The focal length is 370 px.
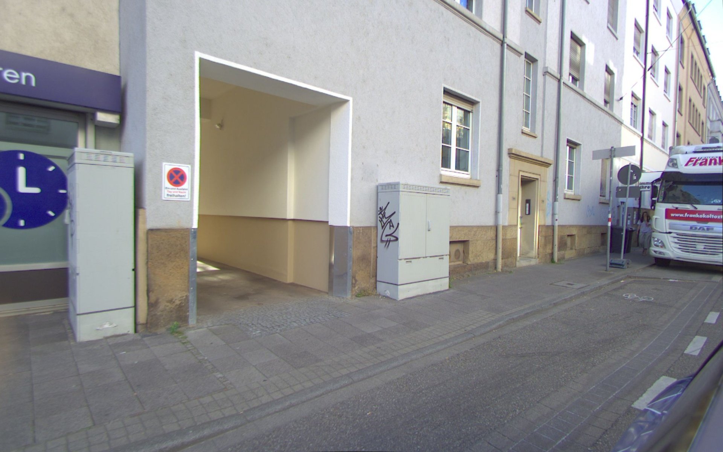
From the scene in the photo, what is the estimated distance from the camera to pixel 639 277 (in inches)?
362

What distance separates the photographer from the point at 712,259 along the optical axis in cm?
1054

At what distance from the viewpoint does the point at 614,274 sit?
30.2 feet

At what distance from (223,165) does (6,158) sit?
5.04 m

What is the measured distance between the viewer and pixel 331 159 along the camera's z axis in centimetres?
616

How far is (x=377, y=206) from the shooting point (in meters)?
6.40

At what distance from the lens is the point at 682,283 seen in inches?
342

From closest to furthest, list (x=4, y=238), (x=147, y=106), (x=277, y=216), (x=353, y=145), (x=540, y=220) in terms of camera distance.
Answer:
(x=147, y=106), (x=4, y=238), (x=353, y=145), (x=277, y=216), (x=540, y=220)

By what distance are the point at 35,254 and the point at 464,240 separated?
24.5 feet

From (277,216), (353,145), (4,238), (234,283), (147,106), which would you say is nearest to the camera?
(147,106)

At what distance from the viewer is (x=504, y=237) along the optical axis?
934cm

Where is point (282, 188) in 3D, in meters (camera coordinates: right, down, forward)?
(-1.45, -0.62, 7.26)

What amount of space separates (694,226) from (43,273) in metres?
15.0

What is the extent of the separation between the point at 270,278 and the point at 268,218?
1.21 metres

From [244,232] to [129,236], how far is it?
15.2 ft

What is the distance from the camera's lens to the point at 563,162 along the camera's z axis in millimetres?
11816

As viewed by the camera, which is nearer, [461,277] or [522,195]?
[461,277]

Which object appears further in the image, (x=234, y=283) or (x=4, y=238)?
(x=234, y=283)

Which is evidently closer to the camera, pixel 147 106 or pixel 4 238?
pixel 147 106

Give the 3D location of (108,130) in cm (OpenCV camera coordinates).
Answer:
(-331, -118, 499)

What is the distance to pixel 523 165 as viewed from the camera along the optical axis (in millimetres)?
9947

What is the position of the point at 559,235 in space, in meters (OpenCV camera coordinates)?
(6.21, 0.42, 11.42)

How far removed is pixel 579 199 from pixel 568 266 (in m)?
3.89
